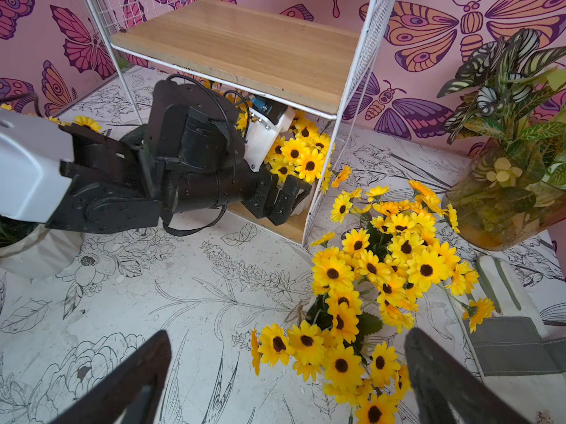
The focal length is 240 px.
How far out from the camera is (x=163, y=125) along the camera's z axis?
0.669 feet

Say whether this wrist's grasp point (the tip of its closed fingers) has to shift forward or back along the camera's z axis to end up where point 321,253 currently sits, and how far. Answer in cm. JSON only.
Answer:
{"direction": "forward", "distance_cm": 15.7}

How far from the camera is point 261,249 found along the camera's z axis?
0.42 m

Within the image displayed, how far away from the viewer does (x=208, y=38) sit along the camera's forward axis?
291mm

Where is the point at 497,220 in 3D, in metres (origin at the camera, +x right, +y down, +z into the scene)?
(0.367, 0.013, 0.399)

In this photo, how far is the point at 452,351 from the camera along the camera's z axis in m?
0.35

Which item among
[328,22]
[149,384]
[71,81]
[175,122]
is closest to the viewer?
[149,384]

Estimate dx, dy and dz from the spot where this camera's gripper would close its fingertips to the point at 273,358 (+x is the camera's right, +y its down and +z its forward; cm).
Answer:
(-1.1, 7.1, 11.7)

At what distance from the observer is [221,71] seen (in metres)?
0.25

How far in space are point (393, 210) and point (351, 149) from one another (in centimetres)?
29.7

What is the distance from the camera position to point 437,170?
55.3cm

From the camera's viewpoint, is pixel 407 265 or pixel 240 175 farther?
pixel 240 175

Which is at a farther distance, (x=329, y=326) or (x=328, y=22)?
(x=328, y=22)

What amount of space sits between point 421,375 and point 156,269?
15.63 inches

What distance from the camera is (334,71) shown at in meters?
0.26

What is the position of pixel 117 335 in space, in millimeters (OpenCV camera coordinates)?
(-228, 160, 336)

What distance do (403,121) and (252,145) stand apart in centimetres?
48.5

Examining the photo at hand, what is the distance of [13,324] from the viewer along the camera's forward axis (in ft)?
1.11

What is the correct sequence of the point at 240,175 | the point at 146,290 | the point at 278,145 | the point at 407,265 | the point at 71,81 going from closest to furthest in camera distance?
the point at 407,265 → the point at 240,175 → the point at 278,145 → the point at 146,290 → the point at 71,81

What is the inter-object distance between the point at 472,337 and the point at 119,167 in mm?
499

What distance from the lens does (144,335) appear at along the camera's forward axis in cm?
33.8

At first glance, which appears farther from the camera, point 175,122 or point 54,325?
point 54,325

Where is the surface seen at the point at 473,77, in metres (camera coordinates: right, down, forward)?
(0.291, -0.191, 0.353)

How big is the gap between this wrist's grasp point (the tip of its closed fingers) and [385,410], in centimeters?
16.3

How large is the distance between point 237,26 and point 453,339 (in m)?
0.52

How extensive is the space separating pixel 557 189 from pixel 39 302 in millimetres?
736

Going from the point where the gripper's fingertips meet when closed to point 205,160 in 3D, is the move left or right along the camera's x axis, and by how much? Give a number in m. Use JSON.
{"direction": "left", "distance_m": 0.080}
